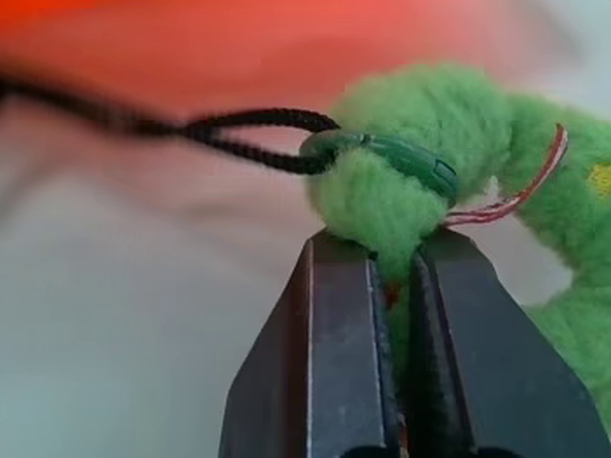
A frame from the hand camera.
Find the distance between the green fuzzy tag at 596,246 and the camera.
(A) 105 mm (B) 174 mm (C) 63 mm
A
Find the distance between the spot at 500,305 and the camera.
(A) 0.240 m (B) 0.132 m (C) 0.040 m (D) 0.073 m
D
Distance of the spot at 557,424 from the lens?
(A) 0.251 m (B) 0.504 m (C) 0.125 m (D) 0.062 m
D
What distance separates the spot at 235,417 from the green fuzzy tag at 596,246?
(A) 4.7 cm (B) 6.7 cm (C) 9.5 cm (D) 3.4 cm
B
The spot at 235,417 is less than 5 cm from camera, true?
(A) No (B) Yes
A
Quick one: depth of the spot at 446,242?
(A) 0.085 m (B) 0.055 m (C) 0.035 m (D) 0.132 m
A
